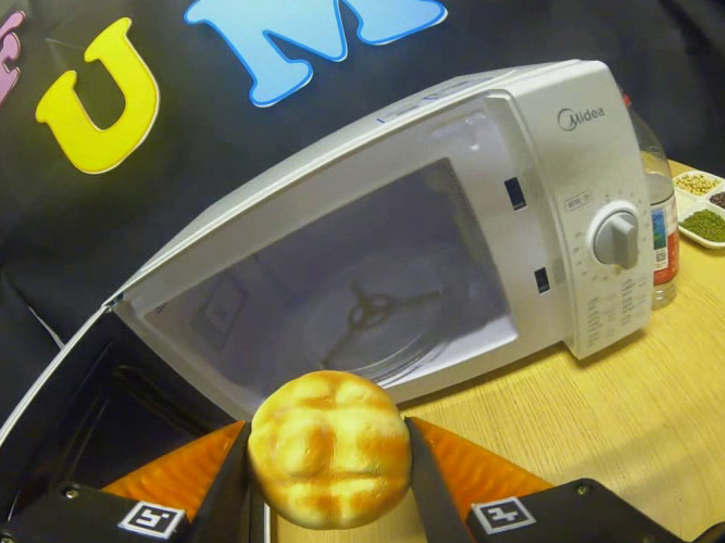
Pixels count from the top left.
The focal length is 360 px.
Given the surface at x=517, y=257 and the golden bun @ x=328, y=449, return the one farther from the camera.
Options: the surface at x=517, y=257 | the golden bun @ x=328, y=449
the surface at x=517, y=257
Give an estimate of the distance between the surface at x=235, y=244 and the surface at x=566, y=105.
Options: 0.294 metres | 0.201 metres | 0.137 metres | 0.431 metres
0.201 metres
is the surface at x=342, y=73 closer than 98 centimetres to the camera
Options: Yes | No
Yes
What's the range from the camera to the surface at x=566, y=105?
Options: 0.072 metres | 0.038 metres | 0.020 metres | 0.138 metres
0.138 metres
